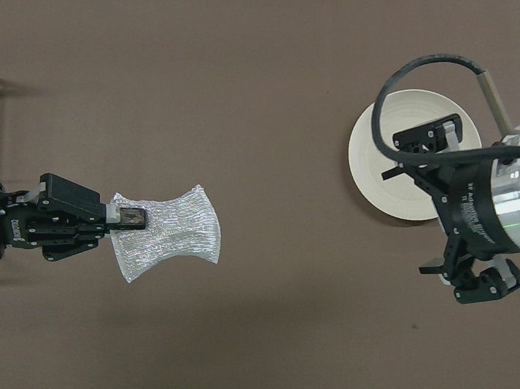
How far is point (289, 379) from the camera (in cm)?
82.2
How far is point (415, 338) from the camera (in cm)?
83.7
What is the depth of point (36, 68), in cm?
88.3
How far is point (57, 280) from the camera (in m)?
0.841
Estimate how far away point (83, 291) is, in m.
0.840
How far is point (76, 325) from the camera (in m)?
0.827
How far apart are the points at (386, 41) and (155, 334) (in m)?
0.633
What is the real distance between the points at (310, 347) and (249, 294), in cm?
13.2
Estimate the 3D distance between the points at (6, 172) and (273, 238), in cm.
46.7
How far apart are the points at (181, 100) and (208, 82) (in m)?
0.056
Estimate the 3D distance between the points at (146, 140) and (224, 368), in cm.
40.6
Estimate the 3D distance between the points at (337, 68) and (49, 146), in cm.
51.4
